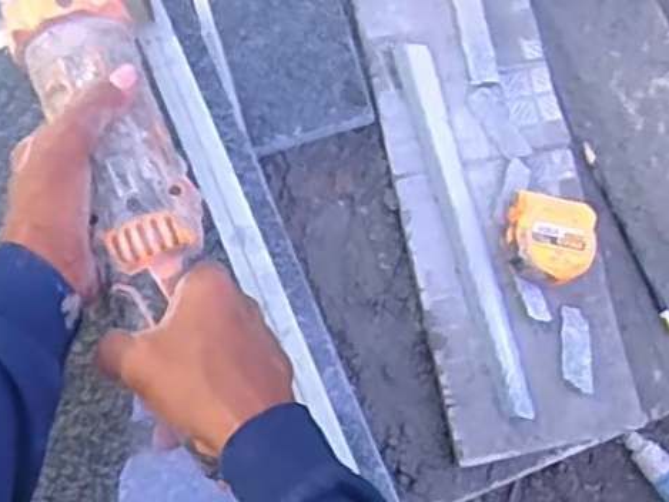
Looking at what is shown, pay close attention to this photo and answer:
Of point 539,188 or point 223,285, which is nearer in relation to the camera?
point 223,285

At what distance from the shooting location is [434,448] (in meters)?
0.594

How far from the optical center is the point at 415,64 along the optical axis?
2.024 feet

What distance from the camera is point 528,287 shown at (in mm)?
594

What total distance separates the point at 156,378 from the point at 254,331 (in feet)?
0.189

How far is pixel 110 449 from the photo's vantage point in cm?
54.2

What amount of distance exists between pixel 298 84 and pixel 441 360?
218mm

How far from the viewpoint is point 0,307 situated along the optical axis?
442 millimetres

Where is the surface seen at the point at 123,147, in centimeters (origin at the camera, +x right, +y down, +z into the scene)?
(-11.8, -5.8, 49.1)

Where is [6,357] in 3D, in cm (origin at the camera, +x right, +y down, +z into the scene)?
(-15.9, 5.1, 42.8)

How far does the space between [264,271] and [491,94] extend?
8.21 inches

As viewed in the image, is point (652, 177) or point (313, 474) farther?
point (652, 177)

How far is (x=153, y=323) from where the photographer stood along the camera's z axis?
481mm

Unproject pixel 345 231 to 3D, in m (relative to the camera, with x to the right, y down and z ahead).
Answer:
(0.008, -0.014, 0.621)

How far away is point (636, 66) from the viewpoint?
0.641 metres

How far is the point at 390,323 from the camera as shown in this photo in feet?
2.003

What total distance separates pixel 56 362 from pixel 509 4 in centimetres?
40.6

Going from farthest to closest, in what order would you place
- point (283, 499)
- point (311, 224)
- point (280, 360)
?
point (311, 224) → point (280, 360) → point (283, 499)

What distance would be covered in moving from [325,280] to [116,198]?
0.602 ft

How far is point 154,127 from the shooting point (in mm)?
512

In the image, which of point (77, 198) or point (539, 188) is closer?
point (77, 198)

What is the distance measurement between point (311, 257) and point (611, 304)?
21.3 centimetres

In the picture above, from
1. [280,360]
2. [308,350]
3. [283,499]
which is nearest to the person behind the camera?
[283,499]
